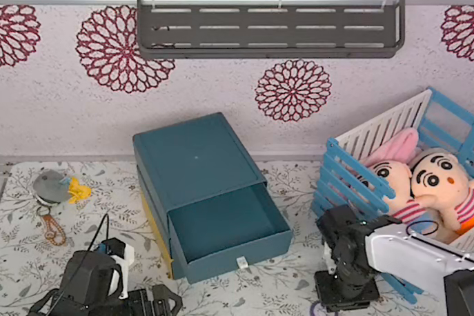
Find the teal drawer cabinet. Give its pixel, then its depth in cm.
(210, 204), 86.4 cm
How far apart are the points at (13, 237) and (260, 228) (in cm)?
53.8
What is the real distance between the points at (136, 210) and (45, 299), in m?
0.50
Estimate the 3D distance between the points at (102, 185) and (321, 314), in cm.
57.3
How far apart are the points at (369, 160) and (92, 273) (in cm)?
68.1
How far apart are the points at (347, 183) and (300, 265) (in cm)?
19.4
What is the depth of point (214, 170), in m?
0.92
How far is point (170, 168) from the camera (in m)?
0.92
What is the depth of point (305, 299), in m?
1.00
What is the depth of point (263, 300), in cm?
99.9
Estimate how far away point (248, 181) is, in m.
0.90
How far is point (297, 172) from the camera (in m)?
1.22
